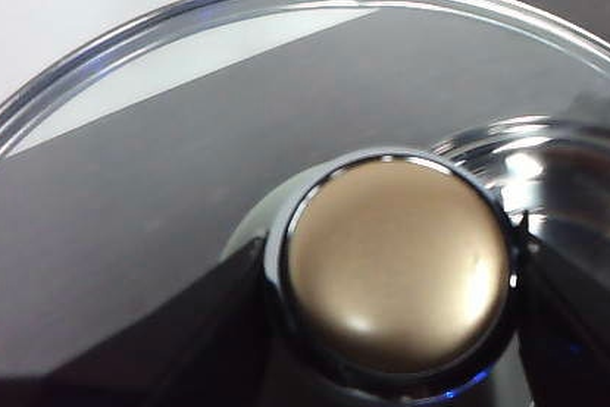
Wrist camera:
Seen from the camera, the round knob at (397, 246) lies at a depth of 10.9cm.
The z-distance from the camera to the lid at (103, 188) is 62.0cm.
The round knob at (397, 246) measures 3.6cm across.
